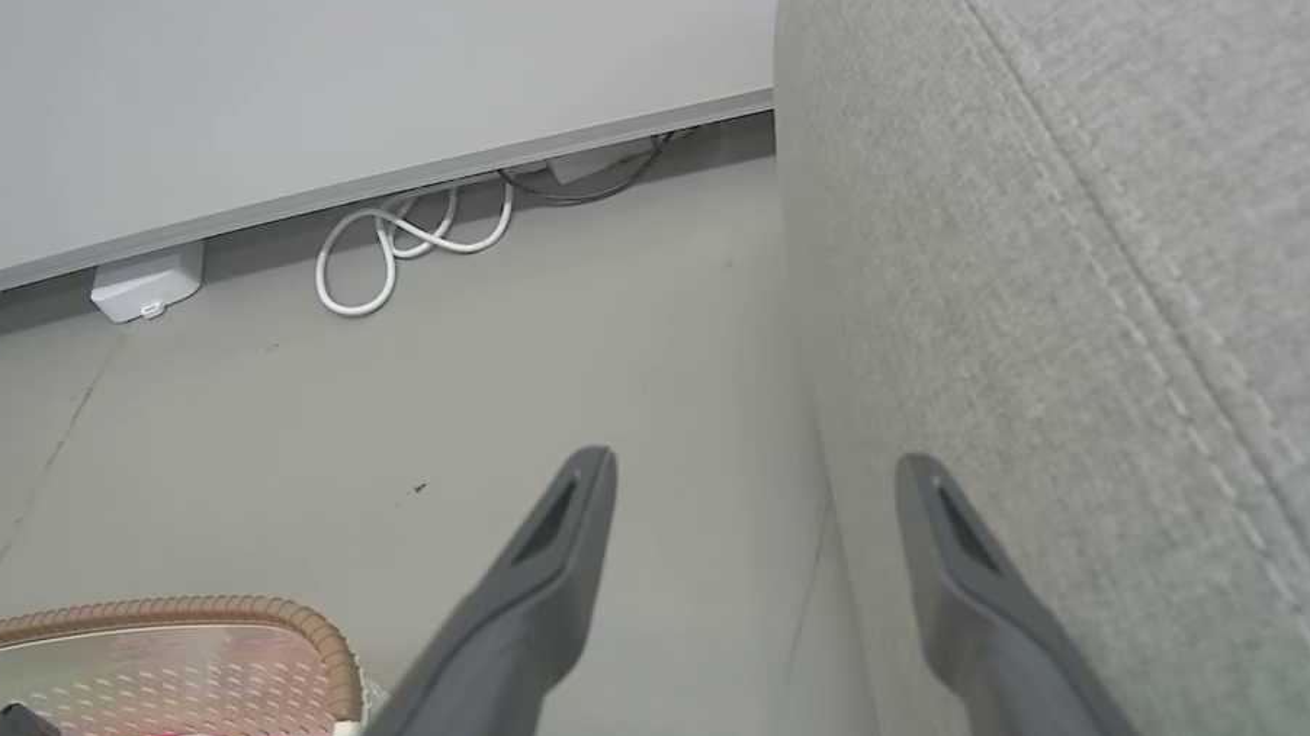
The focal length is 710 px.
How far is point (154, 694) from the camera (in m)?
0.347
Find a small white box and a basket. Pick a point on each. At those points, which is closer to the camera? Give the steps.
Small white box: pixel (144, 283), depth ≈ 67.6 cm
Basket: pixel (234, 668), depth ≈ 33.0 cm
Depths: 33.0 < 67.6
Answer: basket
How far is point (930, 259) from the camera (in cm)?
15.5
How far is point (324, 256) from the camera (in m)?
0.701
